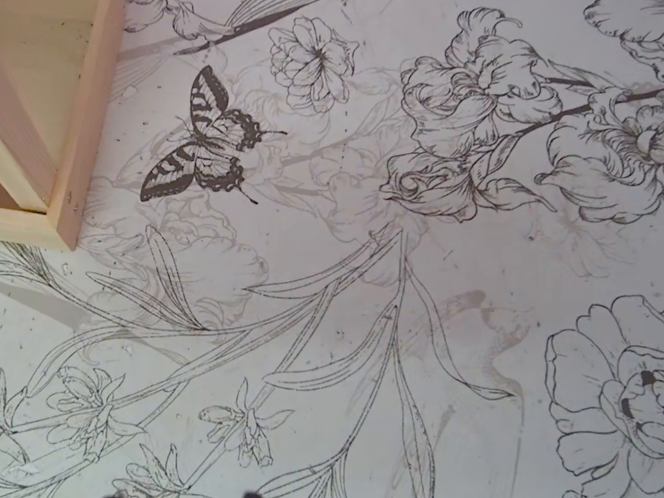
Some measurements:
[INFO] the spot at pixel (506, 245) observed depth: 32 centimeters
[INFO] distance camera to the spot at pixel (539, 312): 32 centimeters
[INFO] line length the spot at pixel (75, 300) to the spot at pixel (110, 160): 8 centimeters
